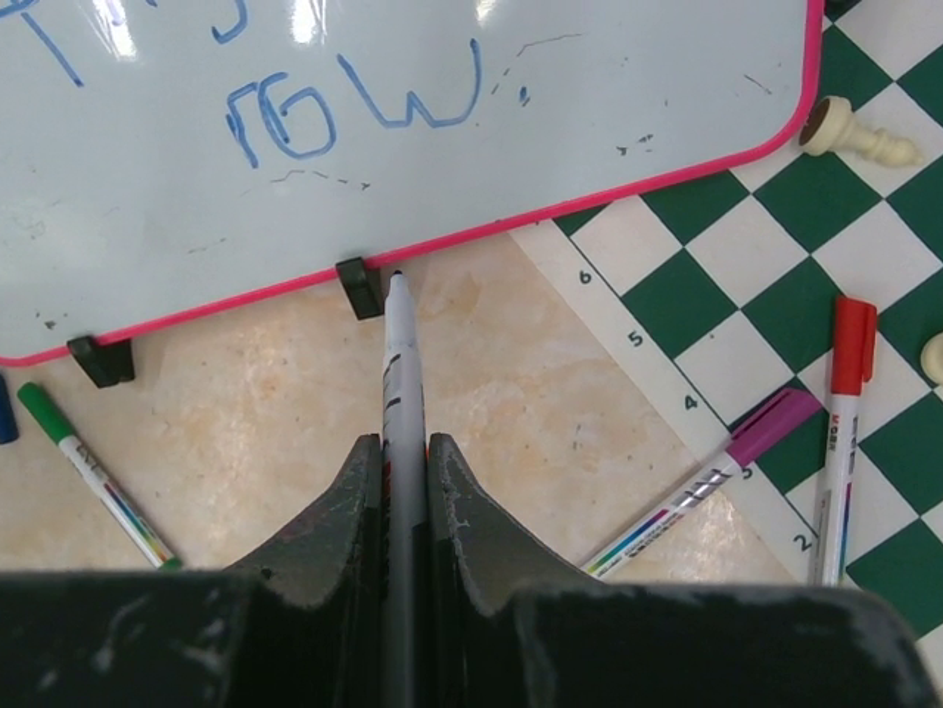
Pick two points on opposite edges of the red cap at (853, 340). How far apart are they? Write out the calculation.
Real size ≈ 3.9 cm
Endpoints: (850, 394), (857, 300)
Size in pixels = sqrt((857 - 850)^2 + (394 - 300)^2) = 94 px
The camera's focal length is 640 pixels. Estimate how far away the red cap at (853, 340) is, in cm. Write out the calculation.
Distance = focal length * real size / size in pixels = 640 * 3.9 / 94 = 26.6 cm
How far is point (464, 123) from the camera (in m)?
0.257
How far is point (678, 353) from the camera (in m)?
0.287
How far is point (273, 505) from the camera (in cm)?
33.0
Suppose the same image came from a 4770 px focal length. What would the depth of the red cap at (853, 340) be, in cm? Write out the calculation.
Distance = focal length * real size / size in pixels = 4770 * 3.9 / 94 = 197.9 cm
